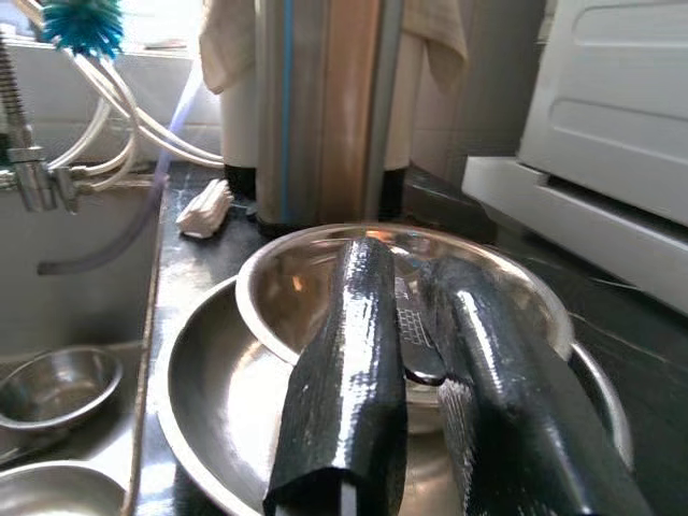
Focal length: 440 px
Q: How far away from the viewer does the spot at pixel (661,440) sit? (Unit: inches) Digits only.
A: 8.1
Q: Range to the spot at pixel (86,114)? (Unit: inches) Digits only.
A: 18.8
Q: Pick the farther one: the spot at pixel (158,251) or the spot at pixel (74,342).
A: spot at pixel (74,342)
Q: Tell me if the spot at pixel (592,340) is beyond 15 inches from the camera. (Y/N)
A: N.
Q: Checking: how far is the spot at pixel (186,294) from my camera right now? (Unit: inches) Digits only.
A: 10.9
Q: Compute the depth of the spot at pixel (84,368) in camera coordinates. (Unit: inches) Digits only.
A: 19.3
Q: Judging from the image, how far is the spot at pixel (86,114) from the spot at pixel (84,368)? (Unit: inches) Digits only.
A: 11.4
